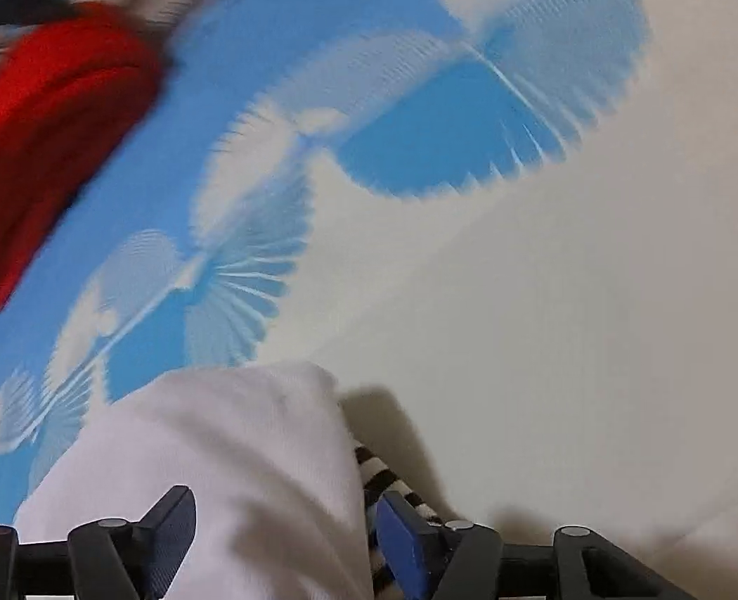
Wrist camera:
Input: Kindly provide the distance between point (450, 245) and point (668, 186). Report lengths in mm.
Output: 122
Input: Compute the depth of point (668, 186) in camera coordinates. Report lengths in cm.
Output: 22.2
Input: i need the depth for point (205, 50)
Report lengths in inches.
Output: 29.8
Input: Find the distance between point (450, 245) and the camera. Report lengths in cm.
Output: 28.4
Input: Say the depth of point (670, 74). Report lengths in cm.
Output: 24.6
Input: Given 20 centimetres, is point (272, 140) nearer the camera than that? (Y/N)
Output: N
